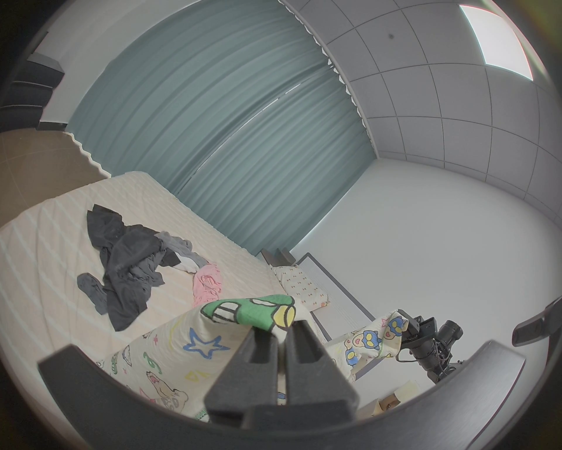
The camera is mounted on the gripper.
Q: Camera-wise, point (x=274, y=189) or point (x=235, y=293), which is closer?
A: Point (x=235, y=293).
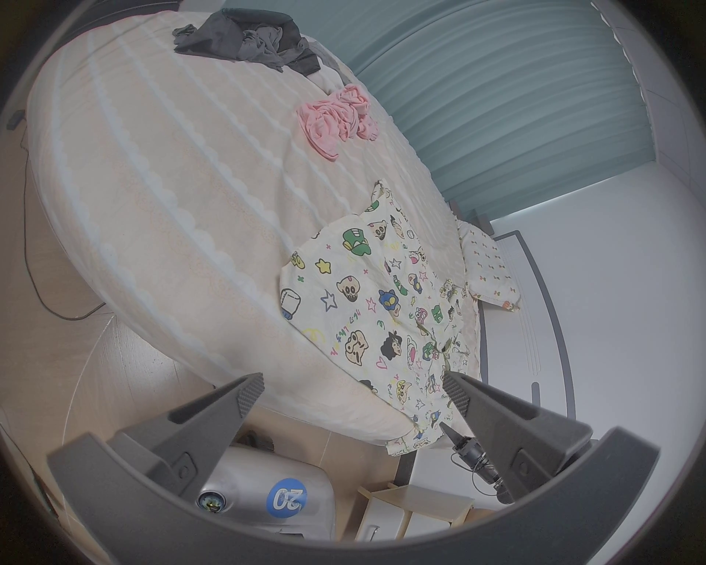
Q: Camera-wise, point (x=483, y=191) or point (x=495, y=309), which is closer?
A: Point (x=495, y=309).
